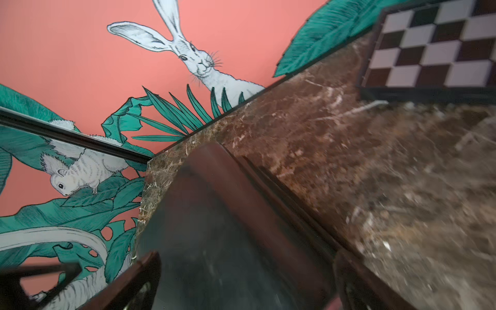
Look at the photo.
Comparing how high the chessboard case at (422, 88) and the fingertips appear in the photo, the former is higher.
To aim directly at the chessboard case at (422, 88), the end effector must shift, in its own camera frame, up.
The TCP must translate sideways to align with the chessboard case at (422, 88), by 21.8 cm right.
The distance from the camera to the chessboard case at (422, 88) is 21.5 cm.
